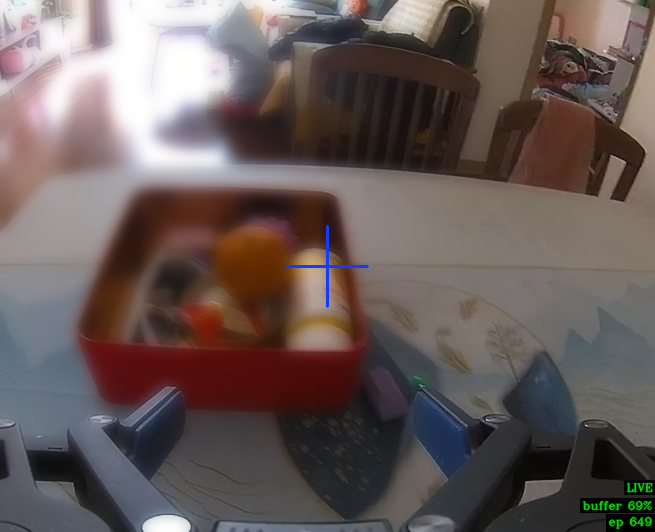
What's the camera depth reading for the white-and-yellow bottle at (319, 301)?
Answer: 0.304 m
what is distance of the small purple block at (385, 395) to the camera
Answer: 0.299 m
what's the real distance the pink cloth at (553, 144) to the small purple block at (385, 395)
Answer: 0.901 m
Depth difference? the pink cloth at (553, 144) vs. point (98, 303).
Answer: 0.666 m
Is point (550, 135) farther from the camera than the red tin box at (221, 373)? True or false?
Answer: true
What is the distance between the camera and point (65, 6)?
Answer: 3.267 m
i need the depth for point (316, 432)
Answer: 0.285 m
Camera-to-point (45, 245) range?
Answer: 0.390 m
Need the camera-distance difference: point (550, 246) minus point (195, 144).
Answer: -1.761 m
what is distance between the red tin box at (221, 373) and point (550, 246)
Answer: 0.418 m
